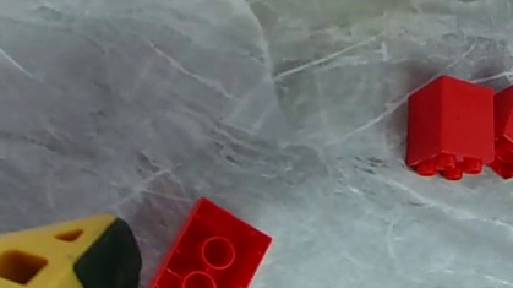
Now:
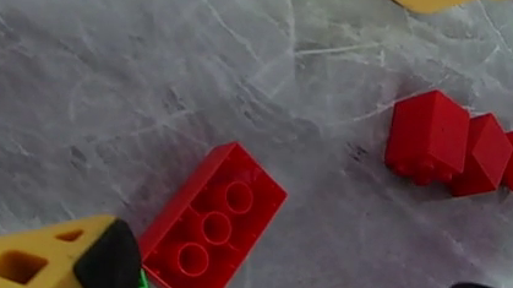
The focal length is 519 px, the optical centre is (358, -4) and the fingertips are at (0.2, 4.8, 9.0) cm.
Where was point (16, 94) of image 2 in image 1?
out of view
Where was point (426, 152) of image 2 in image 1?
[441, 151]
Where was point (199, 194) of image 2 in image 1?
[172, 257]
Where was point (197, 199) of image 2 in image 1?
[172, 262]
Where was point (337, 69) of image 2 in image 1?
[328, 80]
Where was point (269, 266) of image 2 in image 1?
out of view
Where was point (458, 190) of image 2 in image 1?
[504, 173]
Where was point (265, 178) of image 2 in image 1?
[243, 227]
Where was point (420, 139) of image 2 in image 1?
[433, 136]
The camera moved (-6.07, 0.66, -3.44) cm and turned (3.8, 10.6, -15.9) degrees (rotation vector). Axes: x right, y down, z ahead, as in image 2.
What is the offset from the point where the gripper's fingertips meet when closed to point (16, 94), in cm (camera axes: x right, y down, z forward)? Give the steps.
Match in image 1: out of view, so can't triangulate
Depth by eye: about 15.3 cm
Right of the camera: about -12.5 cm
Down from the camera: about 3.6 cm
Offset = (right, down, depth) - fingertips = (-12.5, 3.6, 15.3) - (0.2, 4.8, 9.0) = (-12.7, -1.2, 6.3) cm
Is that point where the fingertips would close? no
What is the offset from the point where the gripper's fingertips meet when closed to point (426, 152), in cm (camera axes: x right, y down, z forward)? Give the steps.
Match in image 1: (441, 151)
Lens distortion: small
With the camera's turn undone = (441, 151) rotated by (-3.8, -10.6, 15.9) degrees = (295, 192)
Parallax in x = 295 - 426 = -131 px
Pixels from centre = 295 - 358 = -63 px
Depth = (focal length * move right - pixels from centre * move ahead) / parallax = (519 * (-6.07) - (-63) * (-3.44)) / (-131) = (-3150.33 - 216.72) / (-131) = -3367.05 / (-131) = 25.7 cm
Right of the camera: about 3.5 cm
Down from the camera: about 8.1 cm
Offset = (right, down, depth) - fingertips = (3.5, 8.1, 25.7) - (0.2, 4.8, 9.0) = (3.3, 3.3, 16.7) cm
Is that point where the fingertips would close? no
